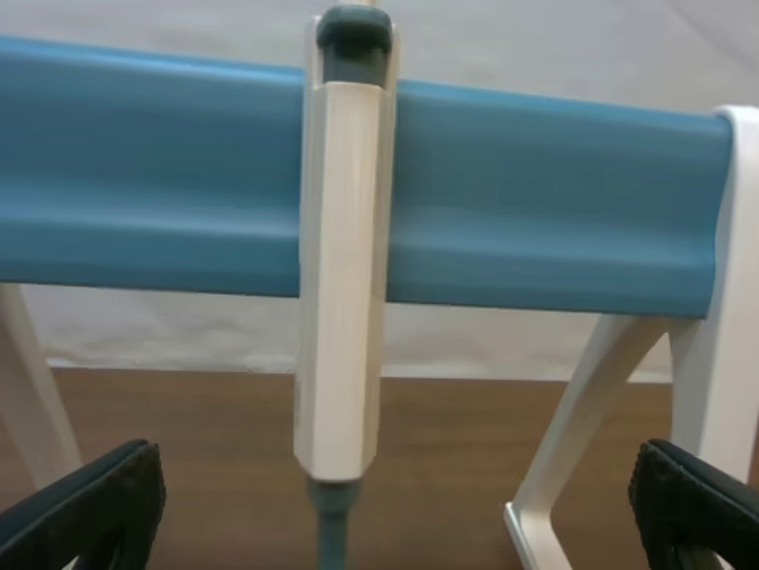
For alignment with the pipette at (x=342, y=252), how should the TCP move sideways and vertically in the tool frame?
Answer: Left by 1.6 cm; up by 1.6 cm.
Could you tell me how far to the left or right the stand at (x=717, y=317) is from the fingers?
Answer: Right by 10.6 cm.
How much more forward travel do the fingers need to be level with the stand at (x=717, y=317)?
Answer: Around 7.6 cm.
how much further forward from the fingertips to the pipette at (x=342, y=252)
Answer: Around 5.3 cm.
